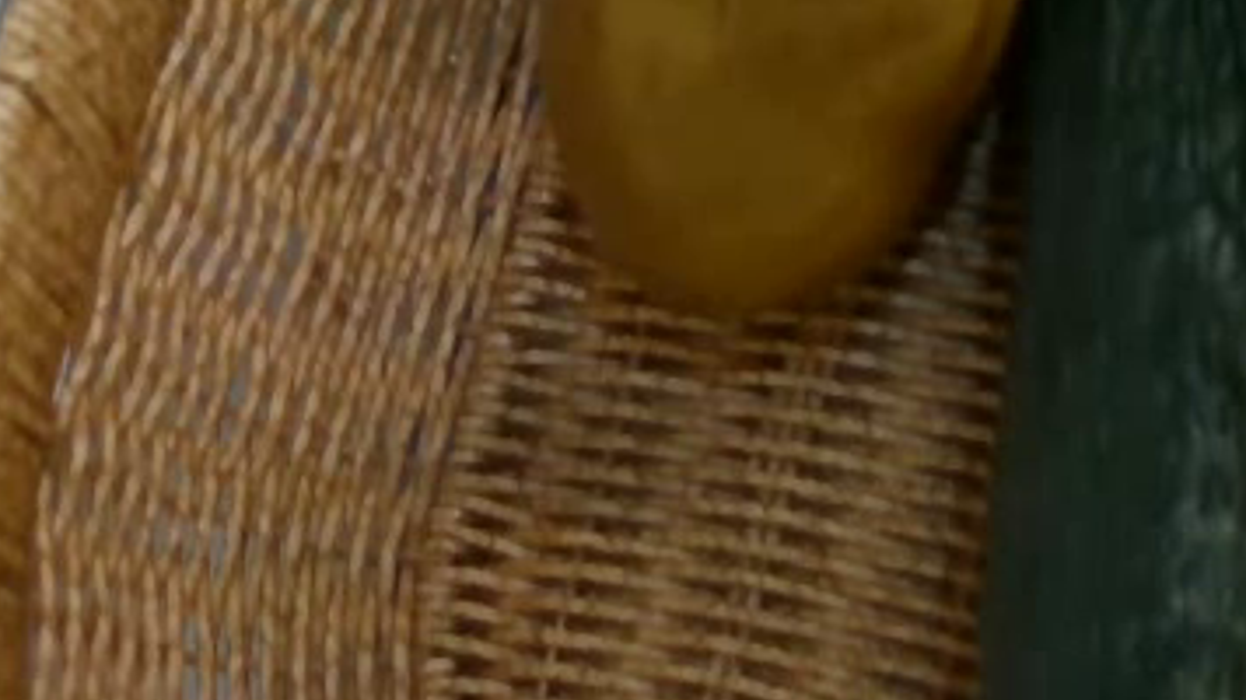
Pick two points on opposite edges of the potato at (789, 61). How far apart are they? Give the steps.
True span ≈ 5.9 cm
Opposite edges: (544, 61), (995, 61)
Span in pixels = 995 - 544 = 451 px
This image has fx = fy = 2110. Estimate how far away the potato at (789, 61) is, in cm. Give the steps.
Distance from the camera = focal length * true span / span in pixels = 2110 * 5.9 / 451 = 27.6 cm
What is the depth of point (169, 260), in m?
0.301
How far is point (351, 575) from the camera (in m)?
0.318
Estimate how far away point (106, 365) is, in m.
0.294
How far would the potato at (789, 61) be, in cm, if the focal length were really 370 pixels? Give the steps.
Distance from the camera = focal length * true span / span in pixels = 370 * 5.9 / 451 = 4.8 cm
